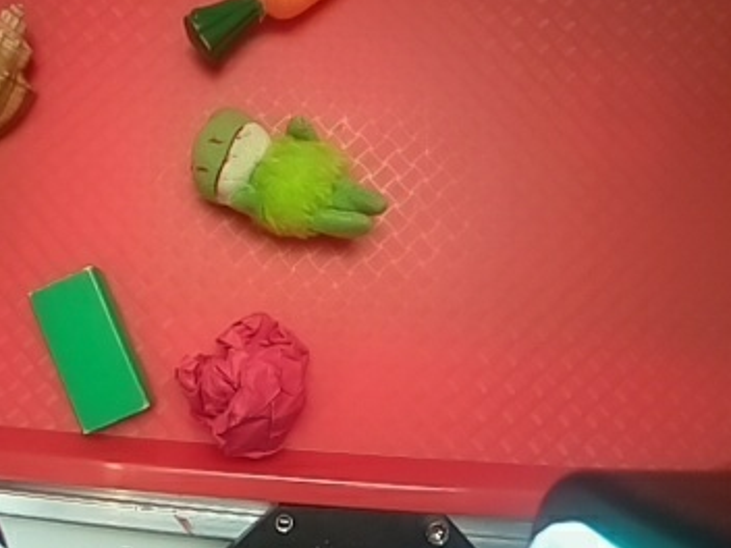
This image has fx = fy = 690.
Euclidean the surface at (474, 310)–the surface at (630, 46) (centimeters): 13.8
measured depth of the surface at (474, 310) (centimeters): 29.5
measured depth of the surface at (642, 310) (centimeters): 30.5
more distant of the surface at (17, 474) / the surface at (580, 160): surface at (580, 160)
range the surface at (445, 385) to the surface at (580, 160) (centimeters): 11.3
